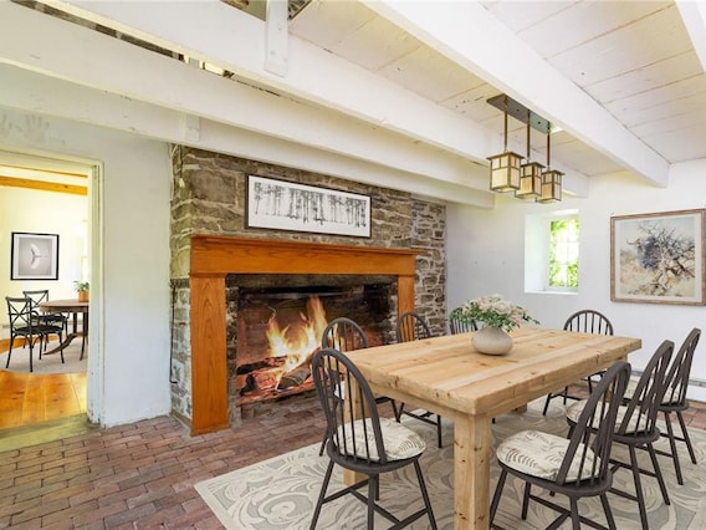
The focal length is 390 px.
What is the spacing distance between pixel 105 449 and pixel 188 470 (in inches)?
28.5

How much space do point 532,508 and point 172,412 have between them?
2.66 metres

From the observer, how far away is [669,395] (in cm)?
244

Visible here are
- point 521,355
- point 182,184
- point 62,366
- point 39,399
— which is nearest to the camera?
point 521,355

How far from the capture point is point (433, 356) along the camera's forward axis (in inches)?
88.1

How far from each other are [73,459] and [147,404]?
656 millimetres

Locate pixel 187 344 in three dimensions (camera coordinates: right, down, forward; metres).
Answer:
(-1.25, 0.60, 2.91)

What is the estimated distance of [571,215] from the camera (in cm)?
454

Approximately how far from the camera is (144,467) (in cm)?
235

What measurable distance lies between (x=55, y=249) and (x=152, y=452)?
6.50 m

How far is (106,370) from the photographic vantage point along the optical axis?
2895 mm

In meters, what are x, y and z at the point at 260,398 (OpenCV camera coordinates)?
(-0.80, 1.15, 3.34)

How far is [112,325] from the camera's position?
115 inches

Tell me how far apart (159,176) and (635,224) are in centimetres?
444

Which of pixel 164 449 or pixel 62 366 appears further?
pixel 62 366

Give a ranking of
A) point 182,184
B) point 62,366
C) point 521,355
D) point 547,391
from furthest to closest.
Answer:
1. point 62,366
2. point 182,184
3. point 521,355
4. point 547,391

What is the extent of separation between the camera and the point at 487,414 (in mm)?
1586

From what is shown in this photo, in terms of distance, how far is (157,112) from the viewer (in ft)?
7.78

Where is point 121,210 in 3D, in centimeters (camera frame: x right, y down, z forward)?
(-178, -42, 295)

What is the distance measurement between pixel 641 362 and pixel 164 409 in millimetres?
4475

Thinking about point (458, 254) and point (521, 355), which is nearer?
point (521, 355)

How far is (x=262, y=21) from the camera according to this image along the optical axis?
1.63m
